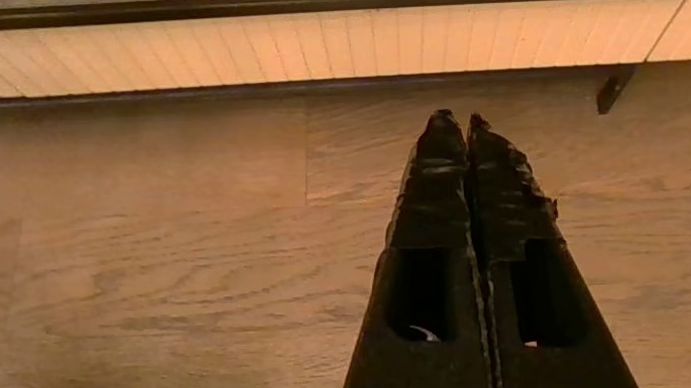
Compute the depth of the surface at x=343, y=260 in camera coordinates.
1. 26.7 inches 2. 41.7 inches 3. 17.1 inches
1
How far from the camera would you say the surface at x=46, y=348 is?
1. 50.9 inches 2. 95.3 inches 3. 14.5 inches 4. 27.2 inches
4
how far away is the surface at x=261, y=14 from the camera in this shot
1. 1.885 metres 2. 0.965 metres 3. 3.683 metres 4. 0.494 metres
4
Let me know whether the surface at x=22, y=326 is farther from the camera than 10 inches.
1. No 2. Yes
2
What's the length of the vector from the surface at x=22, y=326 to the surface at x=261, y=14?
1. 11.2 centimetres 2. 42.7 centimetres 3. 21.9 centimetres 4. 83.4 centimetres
2
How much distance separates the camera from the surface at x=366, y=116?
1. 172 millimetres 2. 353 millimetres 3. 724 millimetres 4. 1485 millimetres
3
